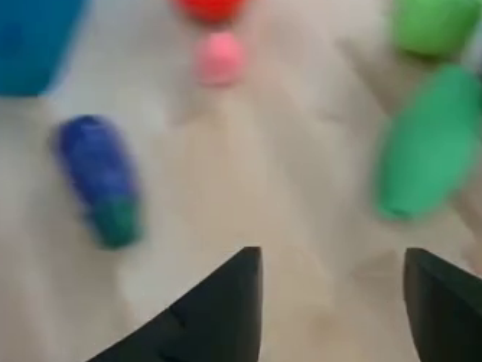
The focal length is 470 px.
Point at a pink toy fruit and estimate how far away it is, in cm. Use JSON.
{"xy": [221, 56], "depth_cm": 28.5}
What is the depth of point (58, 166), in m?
0.27
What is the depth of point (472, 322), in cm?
7.8
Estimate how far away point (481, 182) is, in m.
0.28
